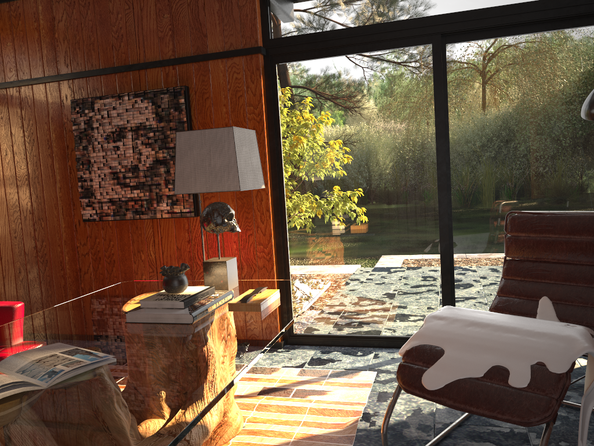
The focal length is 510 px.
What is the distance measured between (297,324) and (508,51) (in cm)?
215

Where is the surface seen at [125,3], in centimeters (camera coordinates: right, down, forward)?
(-117, -149, 350)

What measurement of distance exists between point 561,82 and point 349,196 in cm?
138

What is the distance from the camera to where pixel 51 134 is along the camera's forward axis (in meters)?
3.78

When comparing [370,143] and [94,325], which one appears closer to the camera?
[94,325]

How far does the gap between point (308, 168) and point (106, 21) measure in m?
1.75

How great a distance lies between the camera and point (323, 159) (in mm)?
3323

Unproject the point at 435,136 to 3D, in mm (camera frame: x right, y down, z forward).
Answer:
(839, -522, 3118)

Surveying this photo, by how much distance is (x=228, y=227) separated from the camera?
2.35 m

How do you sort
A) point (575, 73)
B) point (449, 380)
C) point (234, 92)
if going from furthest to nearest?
point (234, 92), point (575, 73), point (449, 380)

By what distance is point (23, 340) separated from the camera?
70.1 inches

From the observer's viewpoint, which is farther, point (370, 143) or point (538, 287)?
point (370, 143)

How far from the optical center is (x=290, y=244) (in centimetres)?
344

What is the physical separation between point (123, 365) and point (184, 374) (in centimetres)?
22

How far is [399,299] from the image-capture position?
3283 millimetres

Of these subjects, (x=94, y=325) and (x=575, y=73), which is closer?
(x=94, y=325)

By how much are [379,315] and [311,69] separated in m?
1.64

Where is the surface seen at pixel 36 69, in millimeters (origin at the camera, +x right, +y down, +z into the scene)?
(-1903, -1120, 3754)

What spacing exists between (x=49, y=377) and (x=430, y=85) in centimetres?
258

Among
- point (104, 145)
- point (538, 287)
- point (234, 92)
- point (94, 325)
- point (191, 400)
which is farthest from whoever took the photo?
point (104, 145)

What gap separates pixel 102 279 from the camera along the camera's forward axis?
12.4ft

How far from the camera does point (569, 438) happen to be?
2111mm

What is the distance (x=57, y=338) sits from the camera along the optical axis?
1782 millimetres
